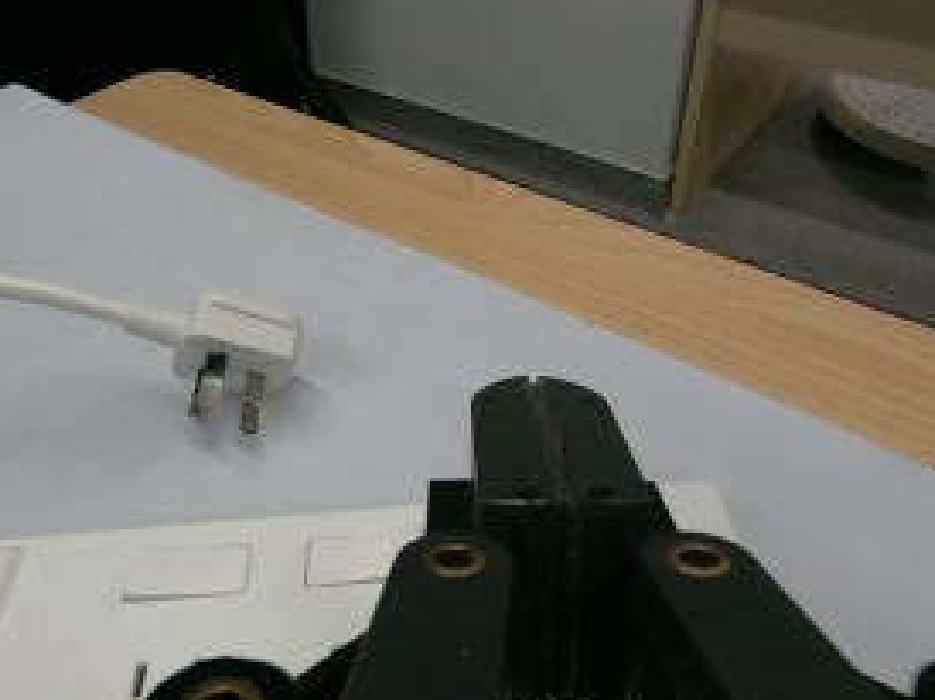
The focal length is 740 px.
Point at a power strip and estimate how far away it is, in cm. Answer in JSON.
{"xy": [32, 630], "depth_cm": 17.3}
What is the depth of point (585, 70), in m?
1.37
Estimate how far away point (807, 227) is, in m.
1.42
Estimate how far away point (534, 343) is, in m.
0.28
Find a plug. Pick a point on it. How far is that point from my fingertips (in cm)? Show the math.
Where the fingertips would meet: pixel (528, 435), depth ~ 11.2 cm
Plug: pixel (237, 350), depth ~ 22.9 cm
Ahead = object depth - fingertip depth = 22.9 - 11.2 = 11.7 cm
Right of the fingertips ~ -8.1 cm
Down from the fingertips ~ -2.0 cm
Distance = sqrt(ahead**2 + right**2 + down**2) = sqrt(11.7**2 + (-8.1)**2 + (-2.0)**2) = 14.4 cm
